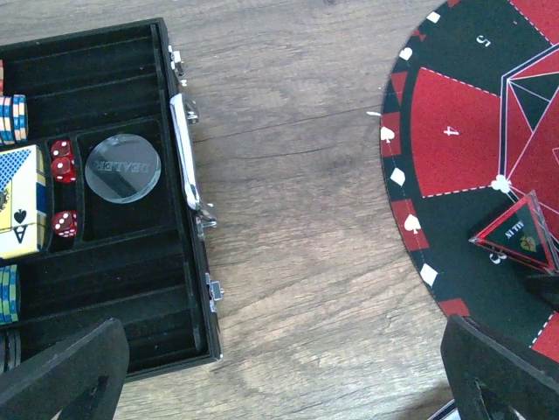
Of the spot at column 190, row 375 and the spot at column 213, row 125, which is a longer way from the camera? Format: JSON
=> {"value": "spot at column 213, row 125"}
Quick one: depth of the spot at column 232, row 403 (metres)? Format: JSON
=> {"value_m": 0.240}
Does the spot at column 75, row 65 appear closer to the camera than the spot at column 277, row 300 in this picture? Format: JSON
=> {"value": false}
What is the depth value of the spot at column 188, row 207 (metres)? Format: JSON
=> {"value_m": 0.249}
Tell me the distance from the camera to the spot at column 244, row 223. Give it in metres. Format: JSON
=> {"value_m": 0.282}
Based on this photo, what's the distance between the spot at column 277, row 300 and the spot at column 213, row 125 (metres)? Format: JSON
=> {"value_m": 0.165}
